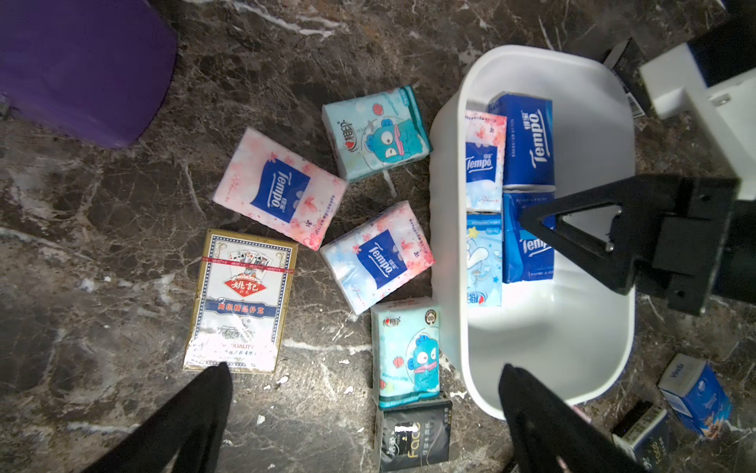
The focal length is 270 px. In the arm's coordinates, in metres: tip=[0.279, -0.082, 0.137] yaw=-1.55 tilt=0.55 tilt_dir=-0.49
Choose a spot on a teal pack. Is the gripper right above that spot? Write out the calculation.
Teal pack: at (406, 352)
Spot straight below the gripper: (326, 298)
Gap right in the picture ≈ 0.056 m
Gap up in the picture ≈ -0.035 m
Picture right, in the arm's axes = (cos(yaw), sin(yaw)) = (cos(-1.55), sin(-1.55)) = (0.021, -1.000)
Picture up, in the arm's axes = (-sin(yaw), cos(yaw)) = (1.000, 0.021)
Move = gap right · picture right + gap up · picture up = 0.056 · (0.021, -1.000) + (-0.035) · (1.000, 0.021) = (-0.034, -0.057) m
Goal = tip + move = (0.279, -0.082) + (-0.034, -0.057) = (0.245, -0.139) m
Length of the move = √((-0.034)² + (-0.057)²) = 0.066 m
Lined up (within 0.02 m)? 0.066 ≥ 0.02, so no
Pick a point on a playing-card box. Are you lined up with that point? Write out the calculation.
Playing-card box: at (241, 300)
Spot straight below the gripper: (326, 298)
Gap right in the picture ≈ -0.060 m
Gap up in the picture ≈ 0.006 m
Picture right, in the arm's axes = (cos(yaw), sin(yaw)) = (cos(-1.55), sin(-1.55)) = (0.021, -1.000)
Picture up, in the arm's axes = (-sin(yaw), cos(yaw)) = (1.000, 0.021)
Move = gap right · picture right + gap up · picture up = -0.060 · (0.021, -1.000) + 0.006 · (1.000, 0.021) = (0.005, 0.060) m
Goal = tip + move = (0.279, -0.082) + (0.005, 0.060) = (0.284, -0.022) m
Length of the move = √(0.005² + 0.060²) = 0.060 m
Lined up (within 0.02 m)? 0.060 ≥ 0.02, so no
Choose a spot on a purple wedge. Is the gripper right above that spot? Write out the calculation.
Purple wedge: at (81, 69)
Spot straight below the gripper: (326, 298)
Gap right in the picture ≈ -0.123 m
Gap up in the picture ≈ 0.123 m
Picture right, in the arm's axes = (cos(yaw), sin(yaw)) = (cos(-1.55), sin(-1.55)) = (0.021, -1.000)
Picture up, in the arm's axes = (-sin(yaw), cos(yaw)) = (1.000, 0.021)
Move = gap right · picture right + gap up · picture up = -0.123 · (0.021, -1.000) + 0.123 · (1.000, 0.021) = (0.120, 0.126) m
Goal = tip + move = (0.279, -0.082) + (0.120, 0.126) = (0.399, 0.044) m
Length of the move = √(0.120² + 0.126²) = 0.174 m
Lined up (within 0.02 m)? 0.174 ≥ 0.02, so no
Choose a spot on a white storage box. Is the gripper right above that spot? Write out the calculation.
White storage box: at (573, 348)
Spot straight below the gripper: (326, 298)
Gap right in the picture ≈ 0.216 m
Gap up in the picture ≈ -0.050 m
Picture right, in the arm's axes = (cos(yaw), sin(yaw)) = (cos(-1.55), sin(-1.55)) = (0.021, -1.000)
Picture up, in the arm's axes = (-sin(yaw), cos(yaw)) = (1.000, 0.021)
Move = gap right · picture right + gap up · picture up = 0.216 · (0.021, -1.000) + (-0.050) · (1.000, 0.021) = (-0.045, -0.217) m
Goal = tip + move = (0.279, -0.082) + (-0.045, -0.217) = (0.234, -0.299) m
Length of the move = √((-0.045)² + (-0.217)²) = 0.222 m
Lined up (within 0.02 m)? 0.222 ≥ 0.02, so no
